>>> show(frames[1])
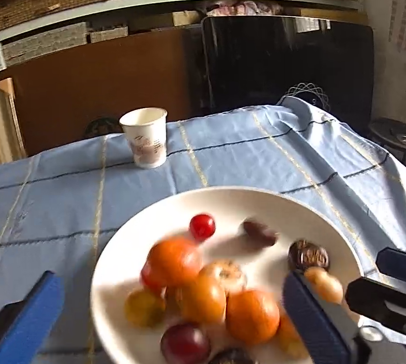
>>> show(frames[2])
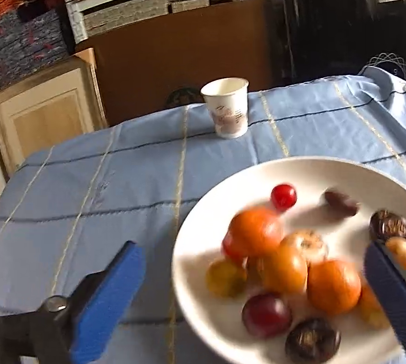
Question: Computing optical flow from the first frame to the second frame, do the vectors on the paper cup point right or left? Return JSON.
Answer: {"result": "right"}

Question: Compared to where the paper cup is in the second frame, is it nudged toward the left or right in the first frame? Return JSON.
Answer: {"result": "left"}

